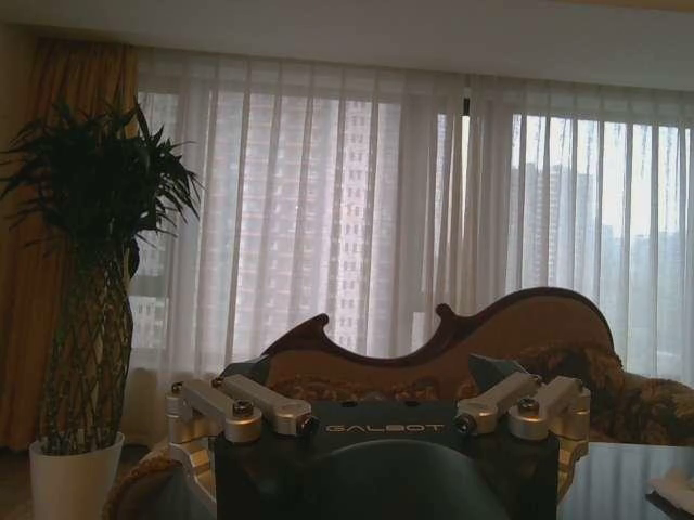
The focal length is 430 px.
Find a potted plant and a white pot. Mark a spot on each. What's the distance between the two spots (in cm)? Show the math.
Potted plant: at (104, 181), depth ≈ 168.2 cm
White pot: at (71, 484), depth ≈ 161.5 cm
Offset across the image ≈ 117.7 cm
Depth offset = 168.2 − 161.5 = 6.7 cm
Straight-line distance = √(offset across the image² + depth offset²) = √(117.7² + 6.7²) = 117.9 cm
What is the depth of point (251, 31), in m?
2.164
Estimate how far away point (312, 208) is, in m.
2.560
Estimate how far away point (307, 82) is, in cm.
259.6
